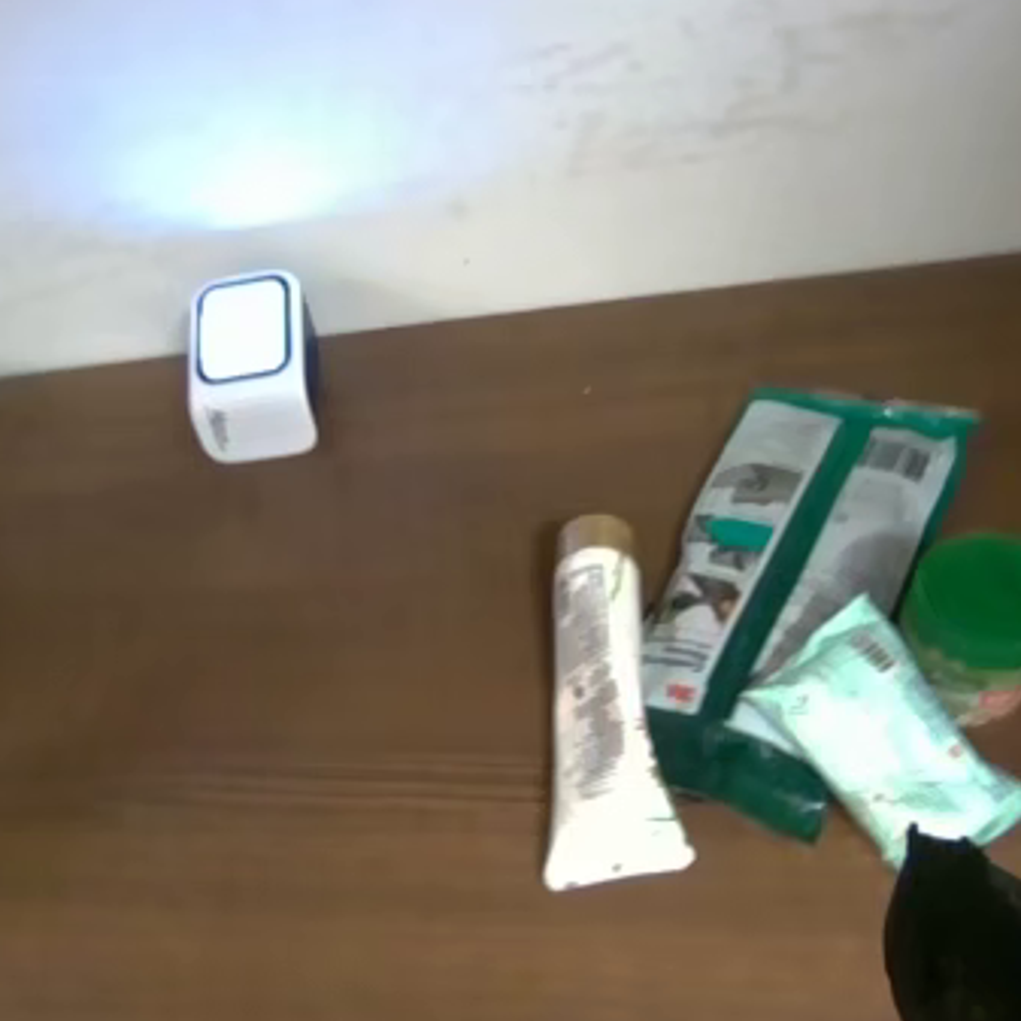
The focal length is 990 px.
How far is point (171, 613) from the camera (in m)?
0.68
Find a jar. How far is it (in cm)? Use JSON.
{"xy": [986, 604], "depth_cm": 45.9}
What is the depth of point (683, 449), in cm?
66.7
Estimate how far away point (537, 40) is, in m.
0.63
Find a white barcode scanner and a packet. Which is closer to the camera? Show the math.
White barcode scanner: at (252, 340), depth ≈ 72.8 cm
Packet: at (846, 698), depth ≈ 47.5 cm
Compare the depths: 47.5 < 72.8
Closer: packet
